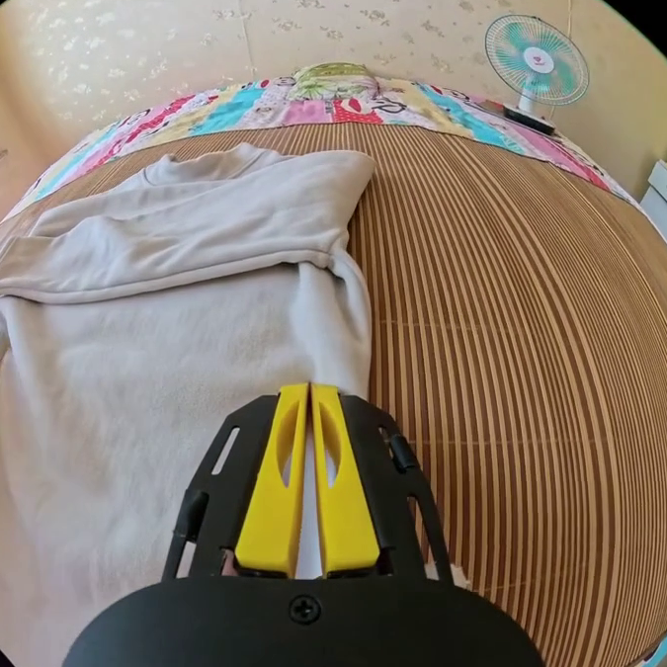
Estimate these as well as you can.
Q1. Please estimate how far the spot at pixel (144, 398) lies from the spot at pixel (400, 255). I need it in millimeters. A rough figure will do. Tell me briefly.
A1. Looks like 244 millimeters.

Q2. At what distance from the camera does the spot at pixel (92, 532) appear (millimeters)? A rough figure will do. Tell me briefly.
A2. Maybe 101 millimeters.

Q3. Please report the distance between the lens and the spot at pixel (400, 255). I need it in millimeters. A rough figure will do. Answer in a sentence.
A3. Its depth is about 256 millimeters.

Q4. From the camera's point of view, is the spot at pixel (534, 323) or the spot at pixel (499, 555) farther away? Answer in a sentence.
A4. The spot at pixel (534, 323) is more distant.

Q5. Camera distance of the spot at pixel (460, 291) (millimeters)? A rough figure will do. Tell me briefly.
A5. 234 millimeters or so.

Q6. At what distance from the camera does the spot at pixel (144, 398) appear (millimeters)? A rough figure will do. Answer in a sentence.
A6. That's 158 millimeters.

